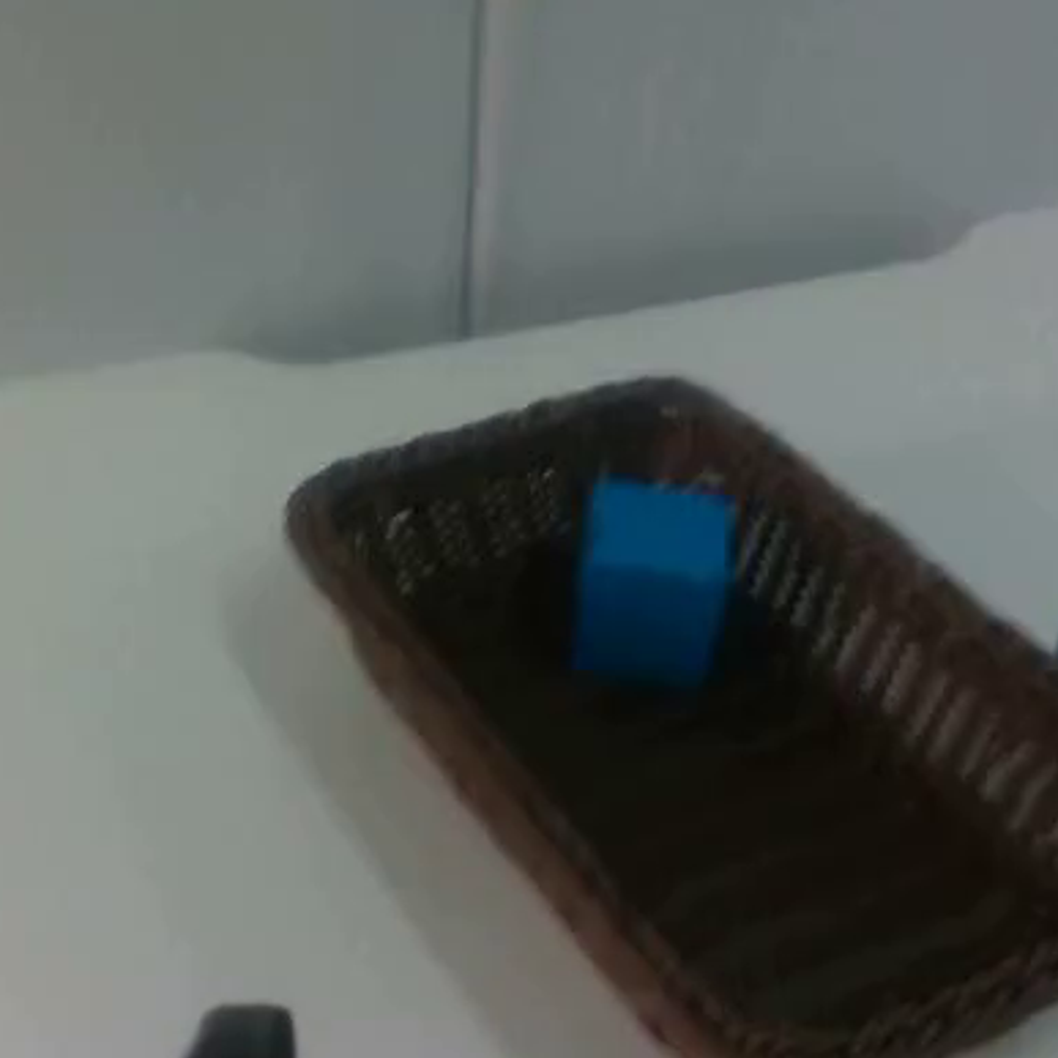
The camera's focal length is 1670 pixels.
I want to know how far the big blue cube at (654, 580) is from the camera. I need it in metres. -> I'd say 0.574 metres.
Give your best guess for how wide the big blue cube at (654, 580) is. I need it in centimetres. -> The big blue cube at (654, 580): about 5.3 centimetres.
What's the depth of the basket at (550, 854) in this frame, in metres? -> Around 0.489 metres.
